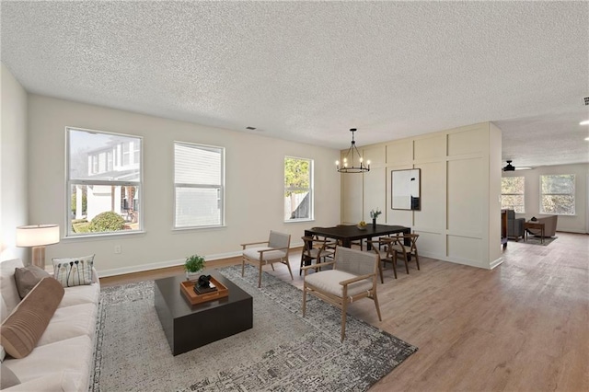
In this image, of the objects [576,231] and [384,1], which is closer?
[384,1]

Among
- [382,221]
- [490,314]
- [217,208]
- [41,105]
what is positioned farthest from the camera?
[382,221]

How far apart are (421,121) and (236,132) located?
3695 mm

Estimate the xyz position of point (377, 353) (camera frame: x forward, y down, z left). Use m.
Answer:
(2.18, 1.35, -0.71)

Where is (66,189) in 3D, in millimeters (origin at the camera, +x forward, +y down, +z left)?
(3842, -104, 3434)

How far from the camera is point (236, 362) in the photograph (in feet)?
6.79

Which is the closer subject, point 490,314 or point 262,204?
point 490,314

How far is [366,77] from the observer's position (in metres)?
2.95

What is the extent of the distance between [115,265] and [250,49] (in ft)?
13.1

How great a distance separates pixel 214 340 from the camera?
2.33 m

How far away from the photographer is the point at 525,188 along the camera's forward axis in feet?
35.5

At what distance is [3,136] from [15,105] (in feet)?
2.18

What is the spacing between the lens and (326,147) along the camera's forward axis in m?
7.18

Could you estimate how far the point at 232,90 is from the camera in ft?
11.0

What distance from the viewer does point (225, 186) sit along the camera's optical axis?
536 centimetres

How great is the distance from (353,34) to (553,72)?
94.1 inches

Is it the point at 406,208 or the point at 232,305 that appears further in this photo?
the point at 406,208

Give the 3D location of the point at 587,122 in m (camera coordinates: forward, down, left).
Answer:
(4.55, -1.31, -5.24)

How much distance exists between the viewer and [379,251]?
15.6 ft

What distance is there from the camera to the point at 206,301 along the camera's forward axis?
247 cm

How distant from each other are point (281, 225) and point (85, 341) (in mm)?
4661

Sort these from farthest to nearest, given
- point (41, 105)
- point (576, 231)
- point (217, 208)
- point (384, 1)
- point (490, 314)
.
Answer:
point (576, 231), point (217, 208), point (41, 105), point (490, 314), point (384, 1)

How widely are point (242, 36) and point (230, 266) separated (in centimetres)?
380
